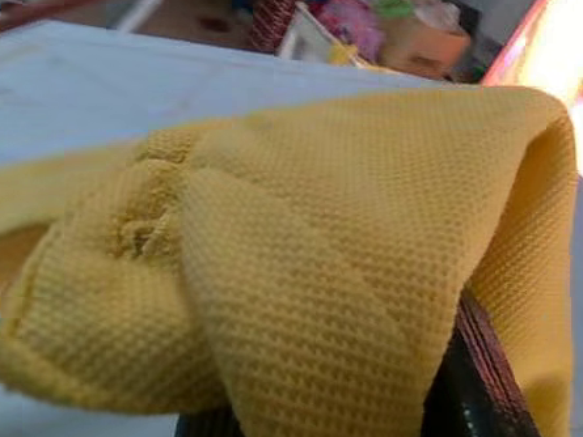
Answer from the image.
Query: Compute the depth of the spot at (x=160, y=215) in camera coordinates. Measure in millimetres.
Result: 67 mm.
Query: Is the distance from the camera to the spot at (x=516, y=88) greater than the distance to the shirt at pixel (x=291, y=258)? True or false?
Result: True.
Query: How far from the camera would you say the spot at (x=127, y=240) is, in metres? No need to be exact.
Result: 0.07 m.
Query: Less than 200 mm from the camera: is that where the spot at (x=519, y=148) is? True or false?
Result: True.
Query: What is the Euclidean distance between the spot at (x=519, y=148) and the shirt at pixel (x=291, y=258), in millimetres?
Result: 42 mm.
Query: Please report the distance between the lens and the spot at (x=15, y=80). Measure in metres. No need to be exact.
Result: 0.33 m.
